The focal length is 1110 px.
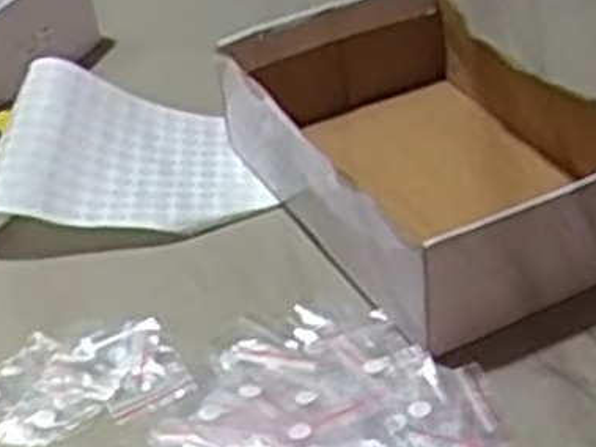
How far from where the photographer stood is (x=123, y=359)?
516 mm

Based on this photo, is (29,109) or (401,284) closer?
(401,284)

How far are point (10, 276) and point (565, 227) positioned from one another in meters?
0.28

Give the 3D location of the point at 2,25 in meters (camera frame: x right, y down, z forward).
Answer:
(-0.179, -0.120, 0.698)

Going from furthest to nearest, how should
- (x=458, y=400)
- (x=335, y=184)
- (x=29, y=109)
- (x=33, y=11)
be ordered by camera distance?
(x=33, y=11) > (x=29, y=109) > (x=335, y=184) > (x=458, y=400)

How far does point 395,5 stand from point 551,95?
0.414 ft

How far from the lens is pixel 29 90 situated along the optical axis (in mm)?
651

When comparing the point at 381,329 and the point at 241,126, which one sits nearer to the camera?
the point at 381,329

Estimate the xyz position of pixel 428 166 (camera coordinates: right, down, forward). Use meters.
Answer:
(0.070, -0.031, 0.601)

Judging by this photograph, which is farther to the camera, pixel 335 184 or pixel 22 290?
pixel 22 290

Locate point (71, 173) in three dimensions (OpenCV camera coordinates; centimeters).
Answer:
(-12.2, -2.6, 61.2)

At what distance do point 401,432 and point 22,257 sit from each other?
24.7 cm

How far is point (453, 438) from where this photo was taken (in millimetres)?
455

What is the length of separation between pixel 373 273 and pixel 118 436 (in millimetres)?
138

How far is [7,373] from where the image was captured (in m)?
0.52

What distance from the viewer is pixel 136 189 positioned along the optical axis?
0.62m

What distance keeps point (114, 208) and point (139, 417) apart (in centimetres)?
14.7

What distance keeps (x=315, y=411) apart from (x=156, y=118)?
262 mm

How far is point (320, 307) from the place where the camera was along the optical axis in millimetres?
535

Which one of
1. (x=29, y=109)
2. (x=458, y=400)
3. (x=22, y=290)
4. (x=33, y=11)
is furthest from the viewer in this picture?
(x=33, y=11)

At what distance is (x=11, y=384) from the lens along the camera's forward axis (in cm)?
51.4

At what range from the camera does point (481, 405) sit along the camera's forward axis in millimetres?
470

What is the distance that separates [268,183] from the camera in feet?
2.07
